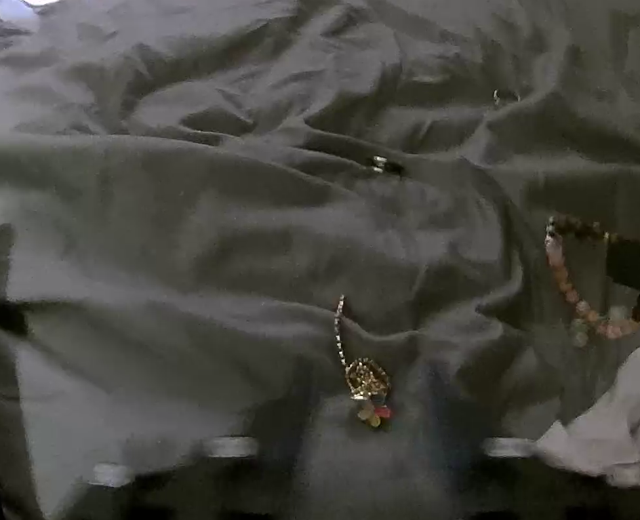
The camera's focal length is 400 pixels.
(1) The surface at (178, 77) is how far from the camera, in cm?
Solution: 21.8 centimeters
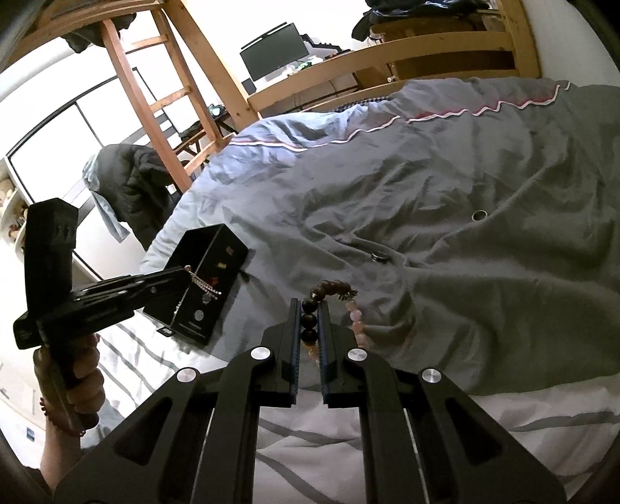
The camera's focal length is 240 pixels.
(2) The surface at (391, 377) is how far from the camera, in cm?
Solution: 6.2 centimeters
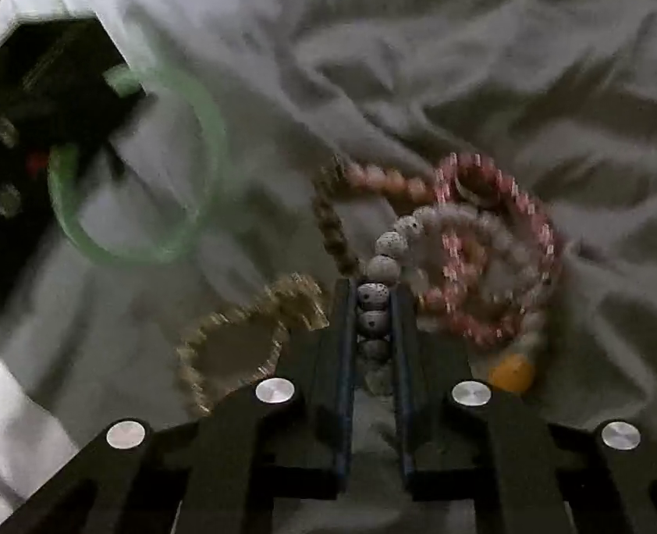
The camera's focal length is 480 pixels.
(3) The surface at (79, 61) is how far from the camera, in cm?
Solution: 22.9 centimeters
